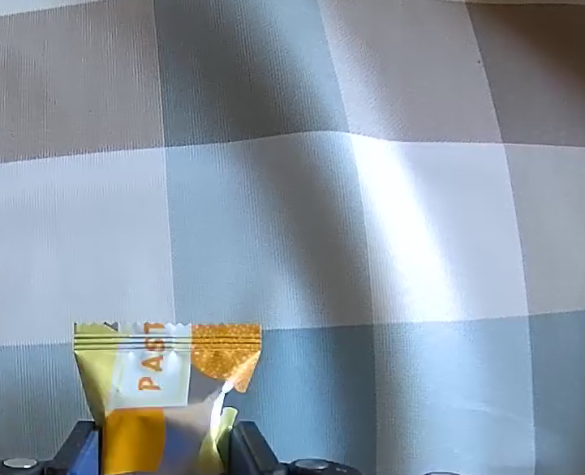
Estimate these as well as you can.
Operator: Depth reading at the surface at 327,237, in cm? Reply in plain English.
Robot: Close to 20.1 centimeters.
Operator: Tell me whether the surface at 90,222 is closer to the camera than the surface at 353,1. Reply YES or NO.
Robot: YES
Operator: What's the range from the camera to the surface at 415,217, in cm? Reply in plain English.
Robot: The depth is 21.0 centimeters.
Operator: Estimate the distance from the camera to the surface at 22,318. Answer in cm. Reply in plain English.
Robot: Looks like 18.5 centimeters.
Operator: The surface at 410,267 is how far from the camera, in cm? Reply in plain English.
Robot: Around 20.4 centimeters.
